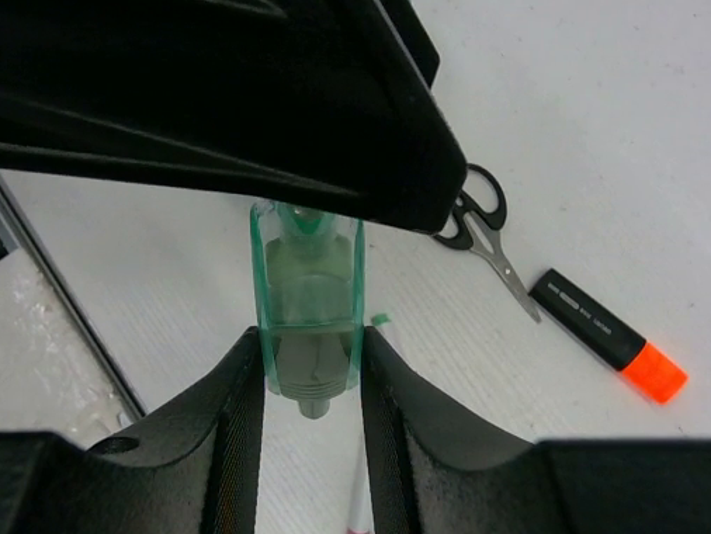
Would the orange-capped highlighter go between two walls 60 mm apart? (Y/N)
Y

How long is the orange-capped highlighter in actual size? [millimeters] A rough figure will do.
105 mm

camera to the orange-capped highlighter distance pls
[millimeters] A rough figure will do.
342 mm

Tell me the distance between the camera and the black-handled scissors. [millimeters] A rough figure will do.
374 mm

